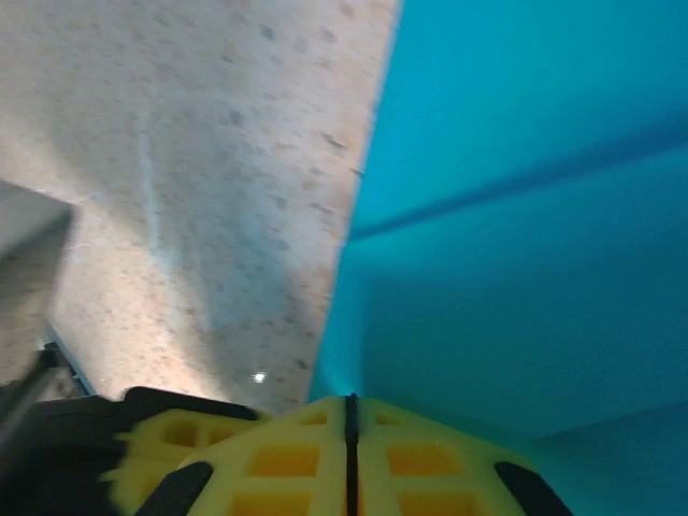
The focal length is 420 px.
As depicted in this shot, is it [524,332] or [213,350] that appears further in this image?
[213,350]

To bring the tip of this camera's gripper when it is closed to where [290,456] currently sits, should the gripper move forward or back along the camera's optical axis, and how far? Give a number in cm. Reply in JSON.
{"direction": "back", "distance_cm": 2.3}

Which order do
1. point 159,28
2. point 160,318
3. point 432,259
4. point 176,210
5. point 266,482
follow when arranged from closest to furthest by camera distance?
point 266,482
point 432,259
point 159,28
point 176,210
point 160,318

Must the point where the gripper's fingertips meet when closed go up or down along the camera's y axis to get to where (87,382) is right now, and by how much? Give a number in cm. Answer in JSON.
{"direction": "down", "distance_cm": 7.4}

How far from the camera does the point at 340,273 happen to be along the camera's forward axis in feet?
0.34

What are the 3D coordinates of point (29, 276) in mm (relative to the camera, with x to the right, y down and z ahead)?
(-60, 3, 80)

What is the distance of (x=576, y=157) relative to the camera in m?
0.06

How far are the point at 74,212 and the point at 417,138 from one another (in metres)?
0.07

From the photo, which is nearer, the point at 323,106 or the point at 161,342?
the point at 323,106

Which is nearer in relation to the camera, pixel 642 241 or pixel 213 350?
pixel 642 241

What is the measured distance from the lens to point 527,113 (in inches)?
2.58

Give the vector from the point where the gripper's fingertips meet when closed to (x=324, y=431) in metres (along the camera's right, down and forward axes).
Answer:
(-0.005, -0.006, -0.021)

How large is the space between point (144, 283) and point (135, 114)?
0.269 ft

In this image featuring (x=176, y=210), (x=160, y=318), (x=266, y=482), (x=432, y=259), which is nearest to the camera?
(x=266, y=482)

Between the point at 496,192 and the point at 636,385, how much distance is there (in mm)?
37

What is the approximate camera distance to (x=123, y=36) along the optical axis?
0.16 m

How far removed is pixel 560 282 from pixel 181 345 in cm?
17.1

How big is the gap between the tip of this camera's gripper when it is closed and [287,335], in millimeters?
42

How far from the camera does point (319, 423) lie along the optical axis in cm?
7.8

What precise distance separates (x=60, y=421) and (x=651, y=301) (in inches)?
5.10

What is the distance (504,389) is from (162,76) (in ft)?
0.47

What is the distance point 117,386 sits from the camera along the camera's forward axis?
300mm

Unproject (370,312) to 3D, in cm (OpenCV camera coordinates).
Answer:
(0.6, 1.1, 9.6)

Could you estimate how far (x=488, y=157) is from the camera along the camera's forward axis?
71mm

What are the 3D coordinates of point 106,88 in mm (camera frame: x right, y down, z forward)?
(-104, -76, 182)

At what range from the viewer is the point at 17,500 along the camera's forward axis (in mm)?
90

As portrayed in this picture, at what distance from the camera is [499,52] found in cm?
6.6
